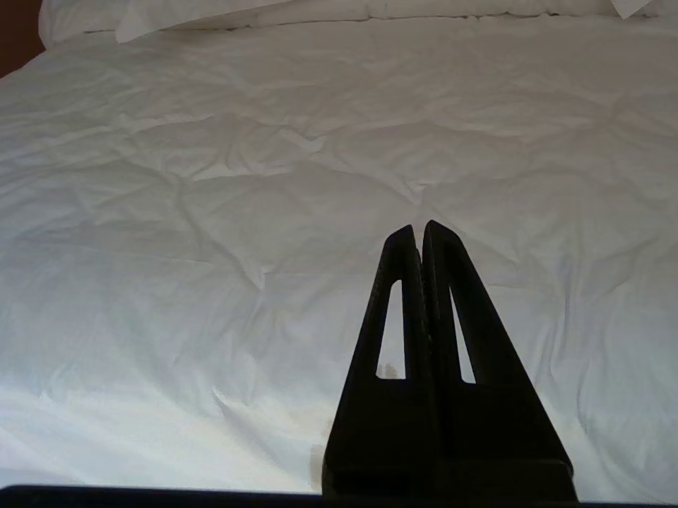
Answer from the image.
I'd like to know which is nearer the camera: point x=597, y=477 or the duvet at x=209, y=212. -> It's point x=597, y=477.
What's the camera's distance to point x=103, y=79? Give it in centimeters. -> Estimated at 88 centimeters.
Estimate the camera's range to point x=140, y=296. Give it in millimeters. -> It's roughly 471 millimeters from the lens.
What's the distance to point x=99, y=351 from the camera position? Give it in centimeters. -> Its depth is about 44 centimeters.
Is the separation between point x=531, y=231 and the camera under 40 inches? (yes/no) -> Yes.
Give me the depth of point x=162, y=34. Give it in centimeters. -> 104 centimeters from the camera.
